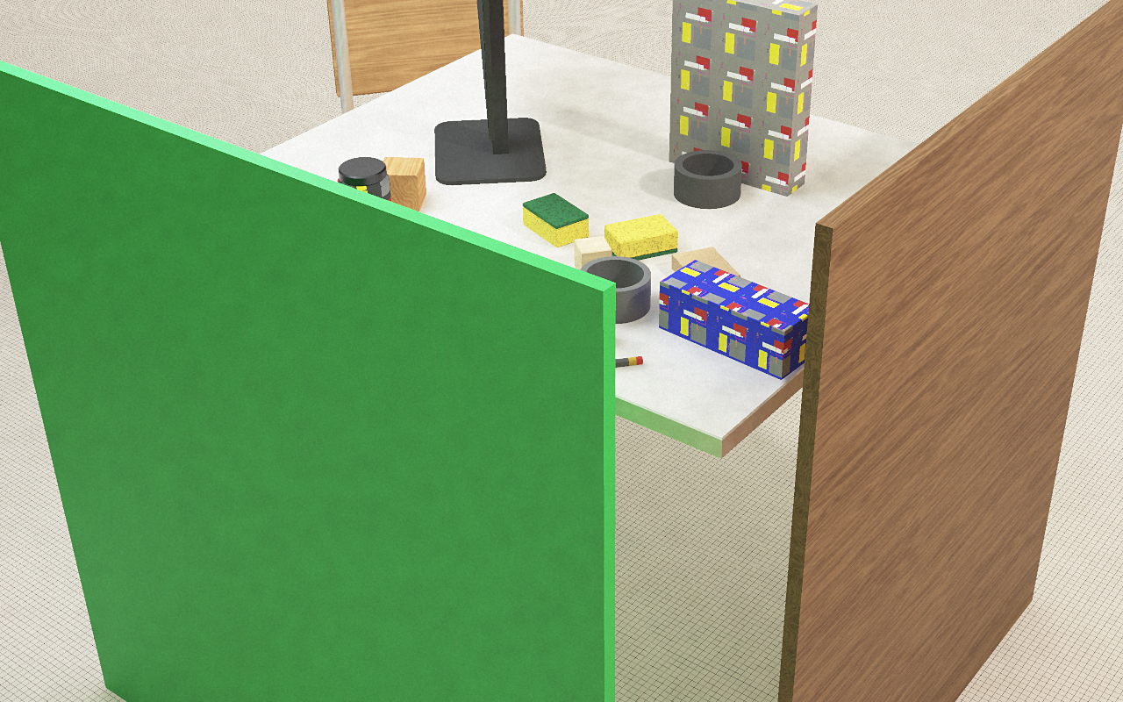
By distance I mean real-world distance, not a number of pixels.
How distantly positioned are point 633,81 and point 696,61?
1.308ft

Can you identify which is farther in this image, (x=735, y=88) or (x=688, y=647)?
(x=688, y=647)

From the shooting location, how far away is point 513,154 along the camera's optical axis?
8.024ft

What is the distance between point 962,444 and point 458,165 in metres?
0.864

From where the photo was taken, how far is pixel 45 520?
9.810 feet

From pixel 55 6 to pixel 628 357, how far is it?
13.365 ft

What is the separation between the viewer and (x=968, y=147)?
1800mm

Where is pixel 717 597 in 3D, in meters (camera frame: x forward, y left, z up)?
(2.775, -0.276, -0.436)

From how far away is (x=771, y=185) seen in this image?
233.5cm

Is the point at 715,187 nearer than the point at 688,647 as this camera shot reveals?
Yes

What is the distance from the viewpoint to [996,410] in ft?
7.272

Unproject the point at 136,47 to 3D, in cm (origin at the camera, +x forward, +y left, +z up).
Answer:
(505.0, 137.0, 97.7)

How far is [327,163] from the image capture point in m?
2.451

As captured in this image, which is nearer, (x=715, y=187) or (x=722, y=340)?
(x=722, y=340)

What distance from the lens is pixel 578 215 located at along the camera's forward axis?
221.1 cm

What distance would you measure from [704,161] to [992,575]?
0.804m

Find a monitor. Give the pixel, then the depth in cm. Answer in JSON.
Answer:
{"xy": [469, 138], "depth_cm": 249.8}

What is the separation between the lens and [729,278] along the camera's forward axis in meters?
1.985
